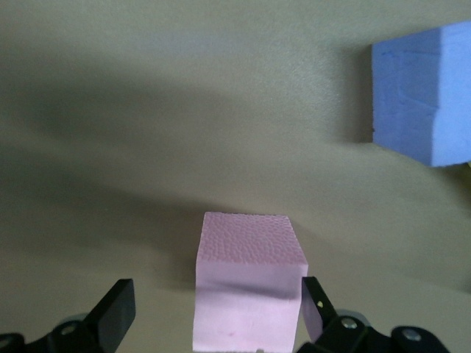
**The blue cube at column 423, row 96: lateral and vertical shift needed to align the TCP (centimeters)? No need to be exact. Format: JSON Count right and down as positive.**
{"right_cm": 10, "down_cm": -10}

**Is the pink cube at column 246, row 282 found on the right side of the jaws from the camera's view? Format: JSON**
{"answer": true}

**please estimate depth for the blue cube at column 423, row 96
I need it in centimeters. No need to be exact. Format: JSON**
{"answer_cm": 13}

